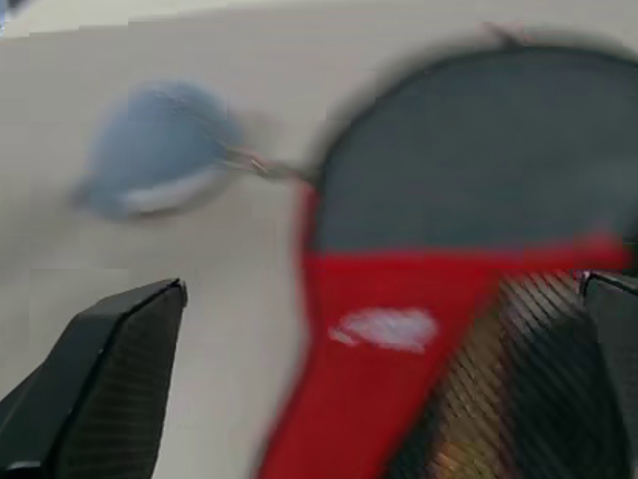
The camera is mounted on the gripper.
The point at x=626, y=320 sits 91 mm from the camera.
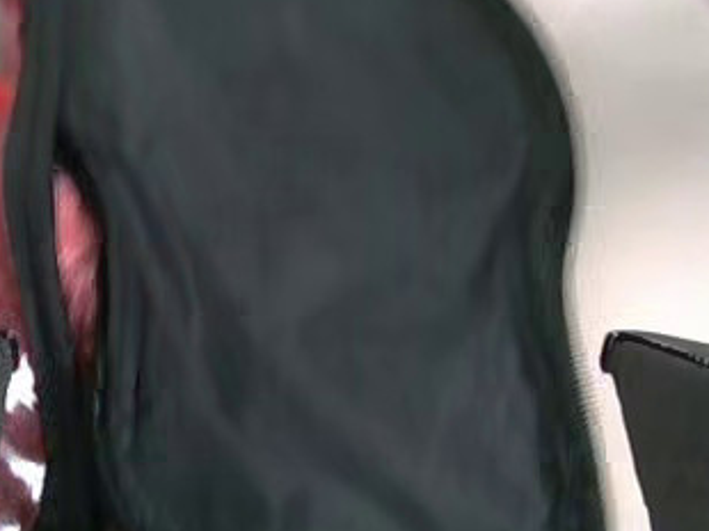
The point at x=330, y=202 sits 235 mm from the camera.
